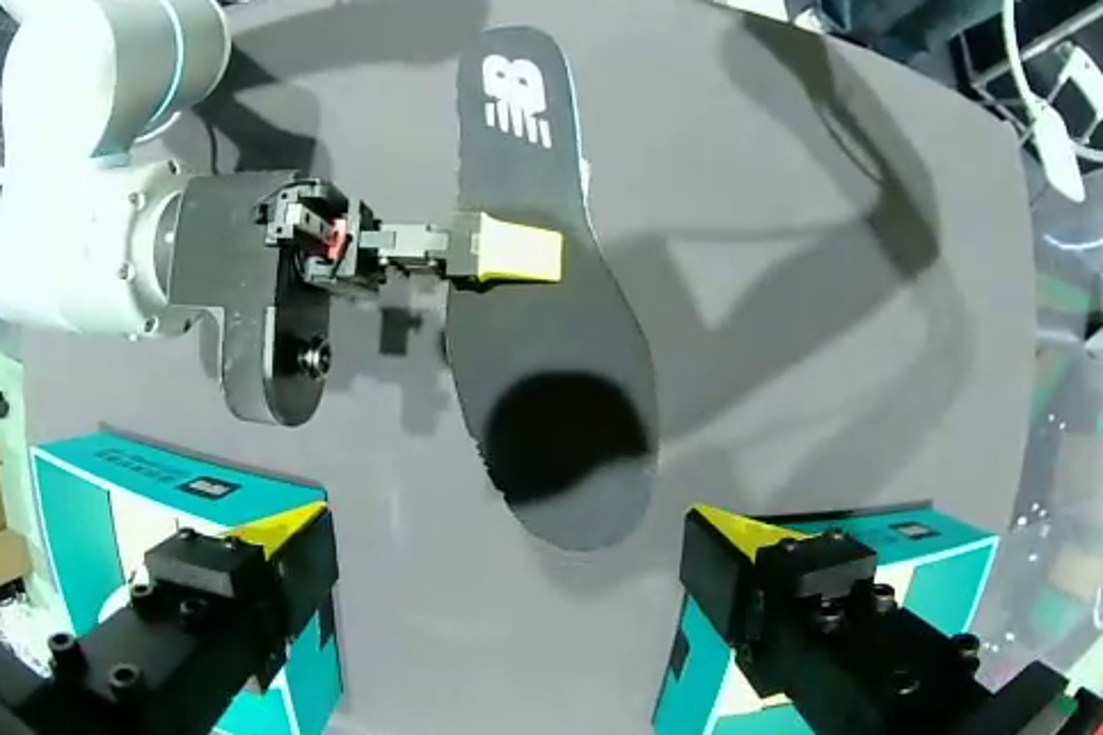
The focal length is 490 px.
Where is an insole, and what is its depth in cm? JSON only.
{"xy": [552, 319], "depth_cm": 21.2}
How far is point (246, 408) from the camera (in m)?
0.183
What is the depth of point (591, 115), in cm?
46.8
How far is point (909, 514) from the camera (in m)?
0.445
